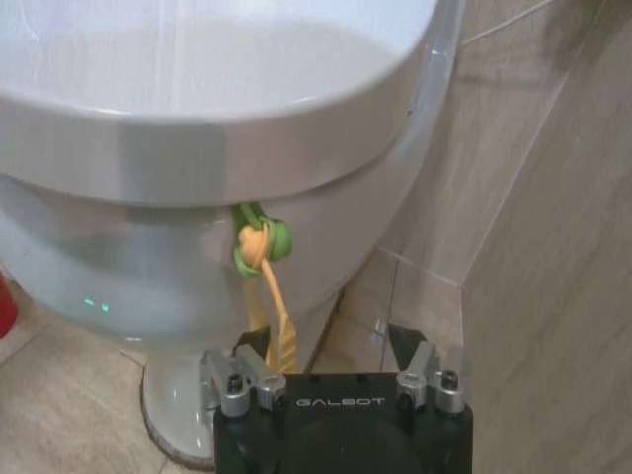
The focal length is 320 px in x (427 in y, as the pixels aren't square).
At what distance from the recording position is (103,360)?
1.893 feet

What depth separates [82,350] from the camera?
0.577m
